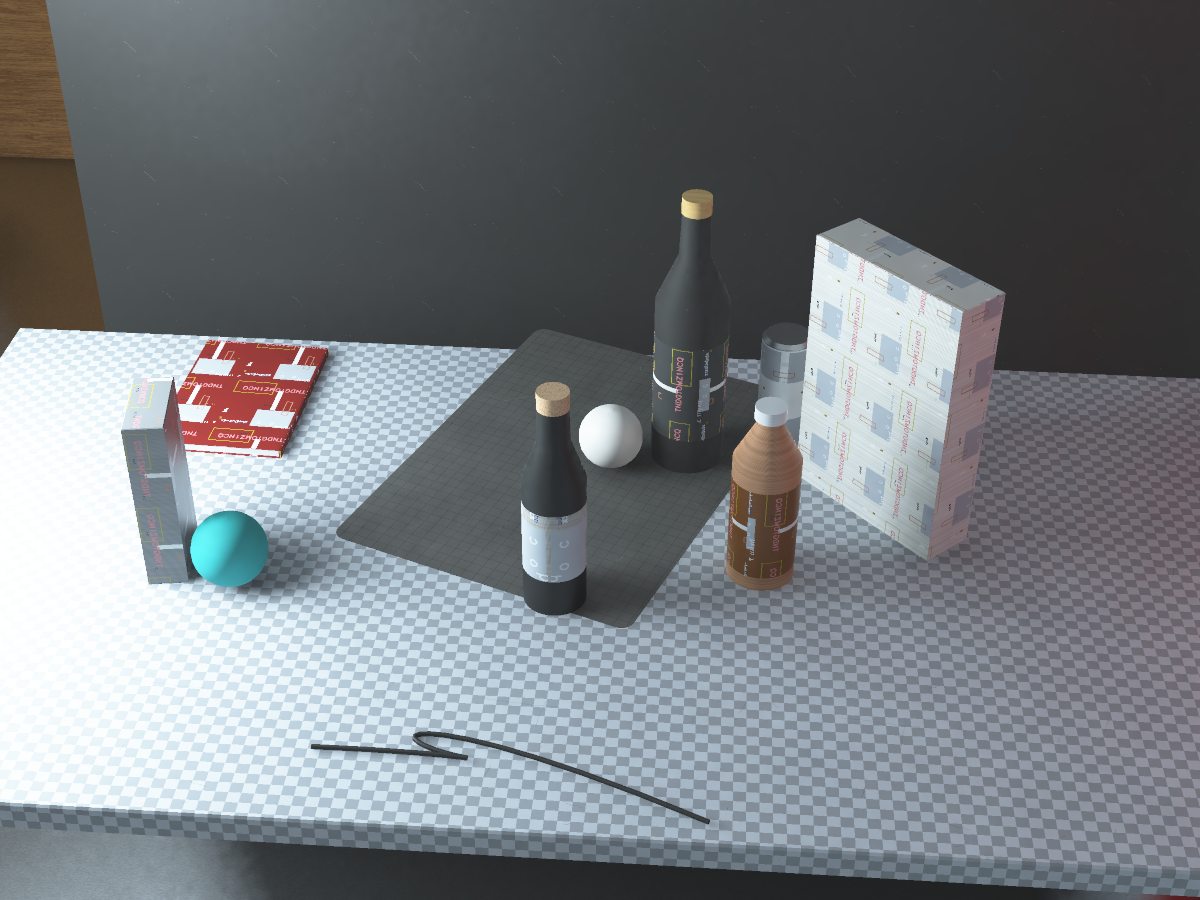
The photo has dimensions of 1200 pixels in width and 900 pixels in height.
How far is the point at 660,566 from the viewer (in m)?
1.701

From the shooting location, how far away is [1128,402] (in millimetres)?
1944

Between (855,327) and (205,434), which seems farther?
(205,434)

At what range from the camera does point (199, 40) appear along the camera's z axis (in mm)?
2136

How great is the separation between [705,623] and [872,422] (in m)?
0.260

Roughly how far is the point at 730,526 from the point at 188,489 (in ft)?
1.722

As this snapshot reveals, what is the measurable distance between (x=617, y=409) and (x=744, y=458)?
0.775 ft

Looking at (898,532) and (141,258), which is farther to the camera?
(141,258)

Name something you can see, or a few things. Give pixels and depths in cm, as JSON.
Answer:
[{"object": "bottle", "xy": [554, 510], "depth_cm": 156.9}]

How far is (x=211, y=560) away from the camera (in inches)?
64.09

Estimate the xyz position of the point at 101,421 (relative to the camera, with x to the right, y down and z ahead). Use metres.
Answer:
(-0.540, -0.031, 1.900)

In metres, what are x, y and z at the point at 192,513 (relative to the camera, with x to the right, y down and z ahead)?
(-0.399, 0.062, 1.717)

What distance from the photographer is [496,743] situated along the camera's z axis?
1.497m

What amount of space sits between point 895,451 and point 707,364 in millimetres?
208

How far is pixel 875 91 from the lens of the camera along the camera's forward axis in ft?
6.931

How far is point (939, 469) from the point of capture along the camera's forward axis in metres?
1.648

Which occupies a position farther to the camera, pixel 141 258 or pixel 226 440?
pixel 141 258

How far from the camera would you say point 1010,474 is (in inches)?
72.07
